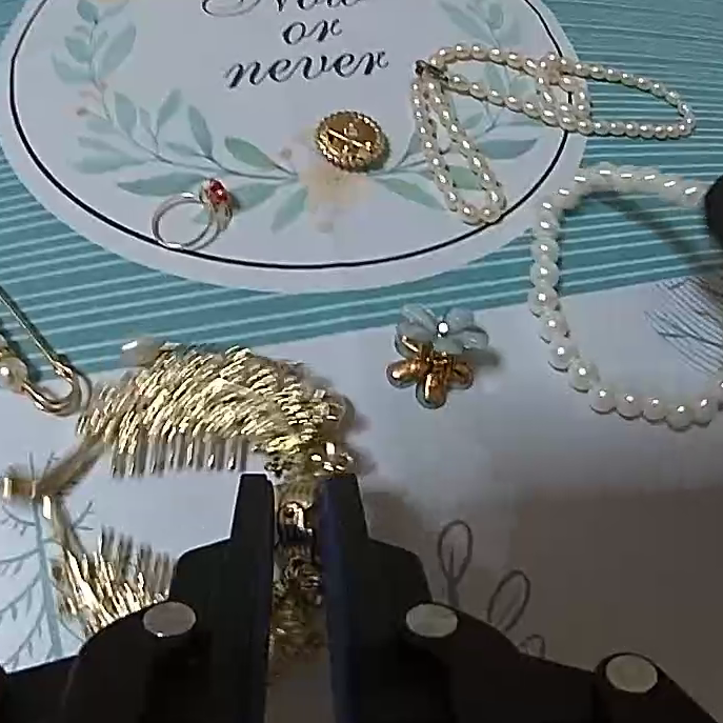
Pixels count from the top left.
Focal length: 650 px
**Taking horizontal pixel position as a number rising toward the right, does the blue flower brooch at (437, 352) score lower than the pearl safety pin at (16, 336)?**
No

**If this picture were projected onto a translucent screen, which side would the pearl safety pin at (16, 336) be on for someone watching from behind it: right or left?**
Right

